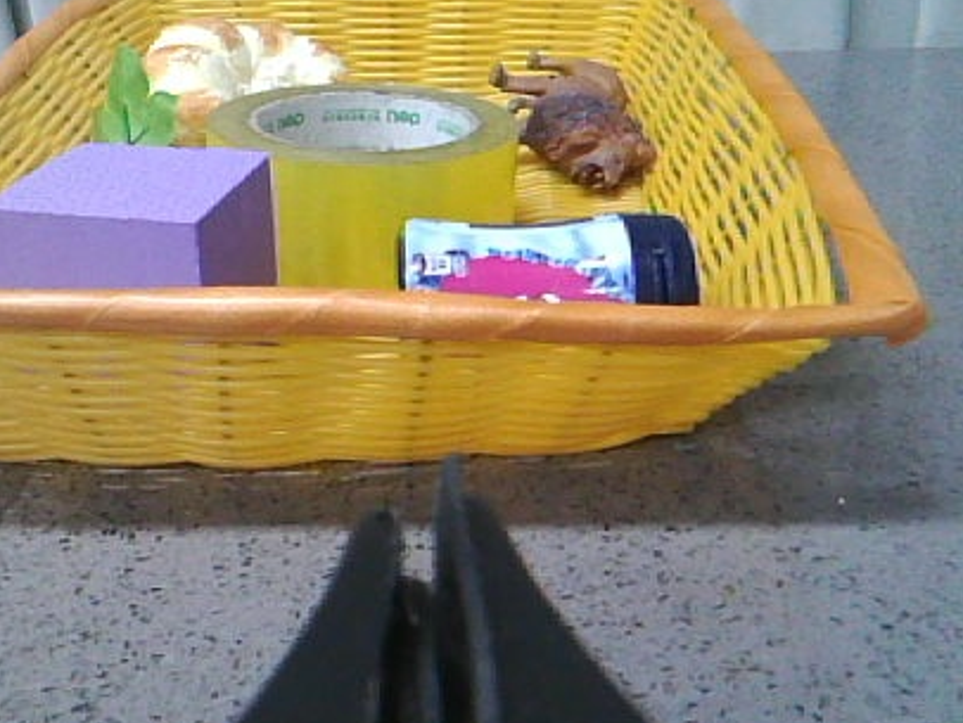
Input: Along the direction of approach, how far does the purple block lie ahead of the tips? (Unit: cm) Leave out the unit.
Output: 18.0
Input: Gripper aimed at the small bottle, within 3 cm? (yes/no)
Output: no
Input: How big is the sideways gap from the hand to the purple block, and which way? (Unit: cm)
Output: left 7.3
